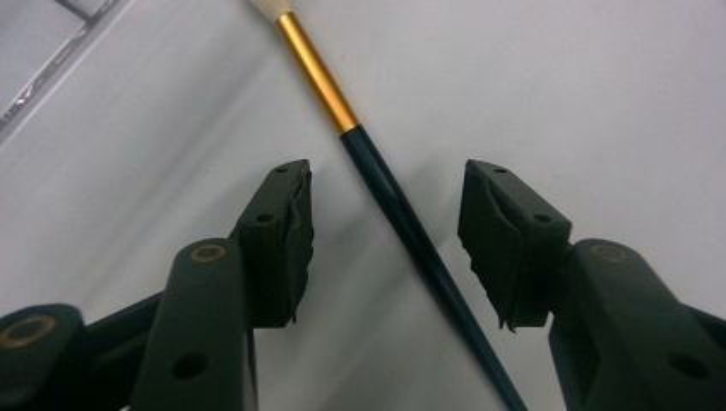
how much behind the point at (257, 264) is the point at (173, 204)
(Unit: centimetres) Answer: 3.7 cm, approximately.
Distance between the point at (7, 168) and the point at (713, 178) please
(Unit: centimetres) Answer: About 21.9 cm apart.
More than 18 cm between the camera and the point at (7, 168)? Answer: Nope.
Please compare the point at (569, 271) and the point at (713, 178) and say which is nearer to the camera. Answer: The point at (569, 271) is nearer the lens.
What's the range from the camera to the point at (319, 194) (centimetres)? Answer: Approximately 11.2 cm.
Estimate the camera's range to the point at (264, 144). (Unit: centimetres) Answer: 10.9 cm.
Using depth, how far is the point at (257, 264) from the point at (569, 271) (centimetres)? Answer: Somewhere around 5.7 cm.
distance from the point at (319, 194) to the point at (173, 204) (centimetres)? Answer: 4.2 cm
